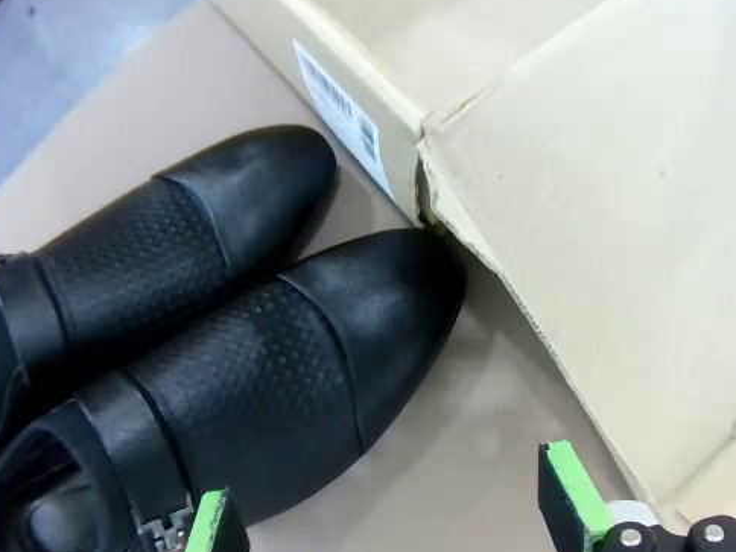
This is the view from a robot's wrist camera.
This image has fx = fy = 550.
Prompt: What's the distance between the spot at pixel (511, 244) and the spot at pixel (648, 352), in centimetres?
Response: The 3D distance between the spot at pixel (511, 244) and the spot at pixel (648, 352) comes to 8.0 cm.

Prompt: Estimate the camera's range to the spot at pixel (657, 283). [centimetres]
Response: In camera coordinates, the spot at pixel (657, 283) has a depth of 18.3 cm.

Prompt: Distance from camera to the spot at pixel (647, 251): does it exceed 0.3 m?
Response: No.

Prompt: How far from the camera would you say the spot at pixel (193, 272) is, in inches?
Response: In camera coordinates, the spot at pixel (193, 272) has a depth of 9.1 in.

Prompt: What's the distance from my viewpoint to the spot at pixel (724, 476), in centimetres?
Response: Relative to the camera, the spot at pixel (724, 476) sits at a depth of 21.8 cm.

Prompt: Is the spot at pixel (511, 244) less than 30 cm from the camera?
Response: Yes.

